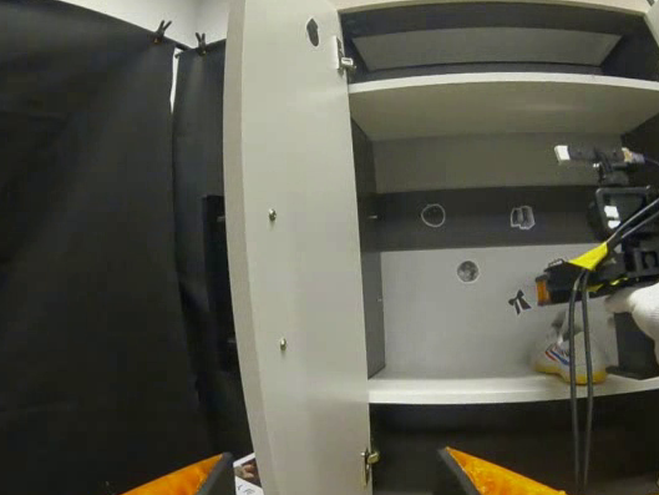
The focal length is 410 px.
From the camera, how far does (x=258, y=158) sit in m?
0.275

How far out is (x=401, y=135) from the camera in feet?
2.322

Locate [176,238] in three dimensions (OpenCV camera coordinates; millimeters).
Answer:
(-433, -35, 1069)

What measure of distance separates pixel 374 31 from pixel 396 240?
0.437 meters

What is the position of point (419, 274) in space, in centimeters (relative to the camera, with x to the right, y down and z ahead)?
(16.9, 5.7, 73.3)

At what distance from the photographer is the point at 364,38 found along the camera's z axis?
0.609m

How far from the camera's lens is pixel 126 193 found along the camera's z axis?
36.57 inches

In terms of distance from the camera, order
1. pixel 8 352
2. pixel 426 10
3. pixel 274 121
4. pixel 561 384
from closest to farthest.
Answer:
pixel 274 121 → pixel 561 384 → pixel 426 10 → pixel 8 352

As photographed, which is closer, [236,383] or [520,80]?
[520,80]

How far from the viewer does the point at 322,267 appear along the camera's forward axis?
1.226 ft

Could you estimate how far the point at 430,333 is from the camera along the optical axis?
0.728m

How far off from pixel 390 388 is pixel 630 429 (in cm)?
47.2

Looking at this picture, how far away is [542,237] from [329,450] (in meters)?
0.572

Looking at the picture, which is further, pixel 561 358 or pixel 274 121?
pixel 561 358

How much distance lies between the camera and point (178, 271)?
106.6 cm

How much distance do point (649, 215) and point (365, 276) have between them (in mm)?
408

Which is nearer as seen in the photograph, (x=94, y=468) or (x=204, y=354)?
(x=94, y=468)

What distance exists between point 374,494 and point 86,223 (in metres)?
0.886

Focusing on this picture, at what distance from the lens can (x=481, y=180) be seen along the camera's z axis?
699 mm

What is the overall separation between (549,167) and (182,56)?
115.2 cm

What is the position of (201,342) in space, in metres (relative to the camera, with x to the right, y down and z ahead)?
(-0.365, 0.297, 1.054)

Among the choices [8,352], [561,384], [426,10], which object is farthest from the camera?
[8,352]

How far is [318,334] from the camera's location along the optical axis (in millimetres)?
352
